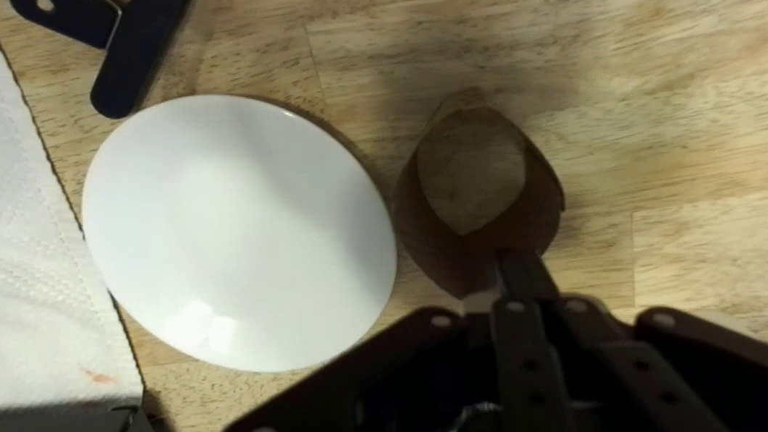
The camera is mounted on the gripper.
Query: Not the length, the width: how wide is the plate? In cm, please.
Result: 17.1
